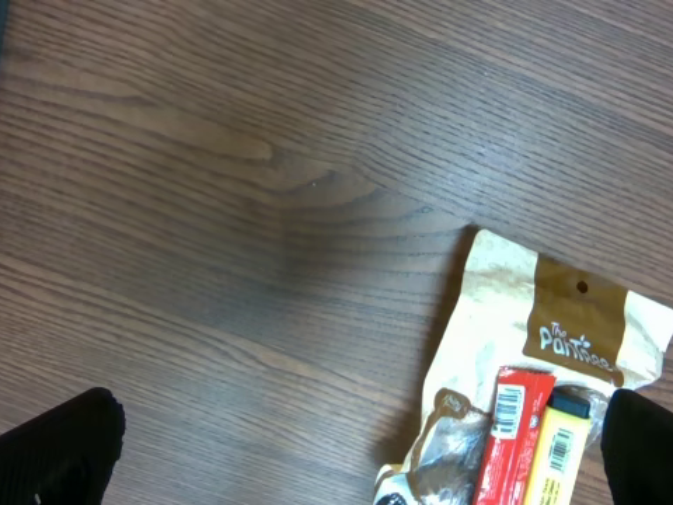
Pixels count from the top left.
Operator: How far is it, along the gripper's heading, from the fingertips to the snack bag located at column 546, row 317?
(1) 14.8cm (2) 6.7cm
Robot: (1) 14.8cm
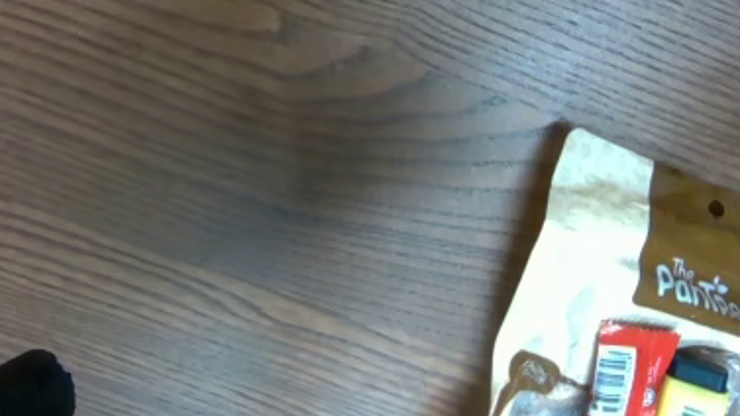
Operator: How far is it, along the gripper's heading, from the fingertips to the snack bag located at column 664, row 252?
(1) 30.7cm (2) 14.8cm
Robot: (2) 14.8cm
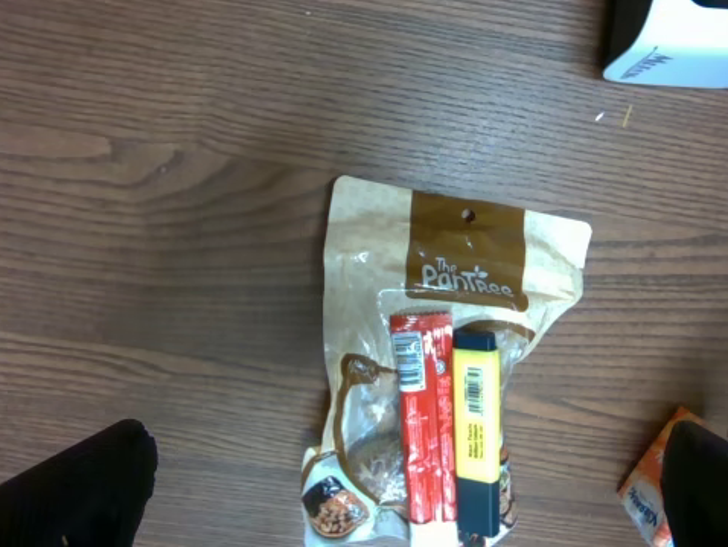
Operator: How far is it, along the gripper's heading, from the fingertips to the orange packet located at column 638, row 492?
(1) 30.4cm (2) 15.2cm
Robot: (2) 15.2cm
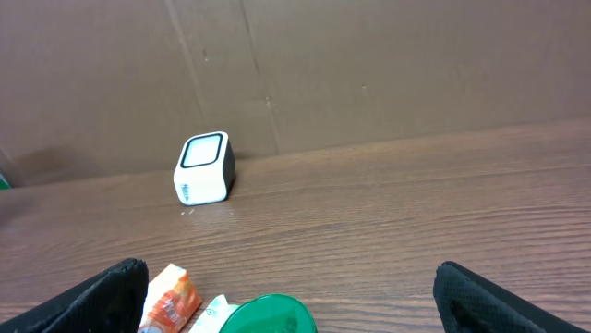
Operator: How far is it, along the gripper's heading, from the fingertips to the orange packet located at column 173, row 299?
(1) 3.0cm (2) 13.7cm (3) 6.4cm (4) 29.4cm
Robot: (2) 13.7cm
